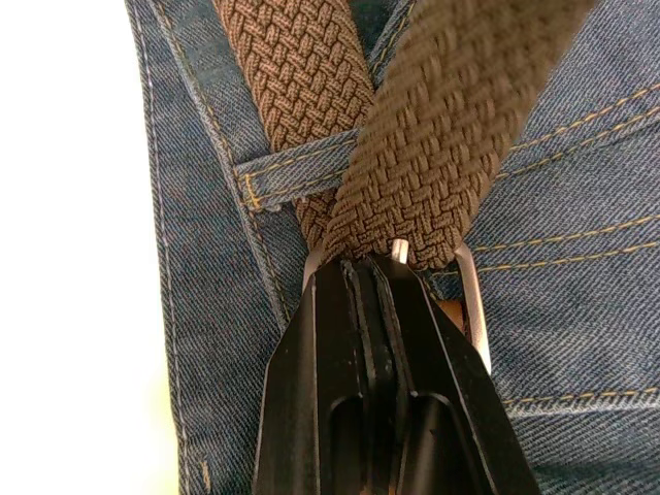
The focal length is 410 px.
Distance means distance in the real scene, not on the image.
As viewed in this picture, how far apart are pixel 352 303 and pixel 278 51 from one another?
7.6cm

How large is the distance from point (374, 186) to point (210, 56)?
77mm

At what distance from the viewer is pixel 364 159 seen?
84 millimetres

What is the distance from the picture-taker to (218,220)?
0.388 ft

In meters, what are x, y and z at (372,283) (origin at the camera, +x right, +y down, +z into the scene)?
(0.008, 0.007, 0.078)

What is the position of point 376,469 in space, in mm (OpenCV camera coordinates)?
(8, 36, 64)

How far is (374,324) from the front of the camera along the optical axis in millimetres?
67

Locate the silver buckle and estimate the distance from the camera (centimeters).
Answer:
(472,299), 9.3 centimeters

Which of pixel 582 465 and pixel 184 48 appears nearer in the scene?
pixel 582 465

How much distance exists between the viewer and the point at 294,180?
10.7 centimetres

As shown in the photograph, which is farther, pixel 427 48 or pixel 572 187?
pixel 572 187

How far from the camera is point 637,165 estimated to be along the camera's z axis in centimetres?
10.4

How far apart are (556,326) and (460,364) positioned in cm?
5.1

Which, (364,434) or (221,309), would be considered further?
(221,309)

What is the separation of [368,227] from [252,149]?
4.6 cm

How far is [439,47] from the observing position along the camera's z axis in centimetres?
6.9

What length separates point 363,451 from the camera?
61 mm

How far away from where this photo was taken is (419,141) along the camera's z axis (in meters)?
0.077
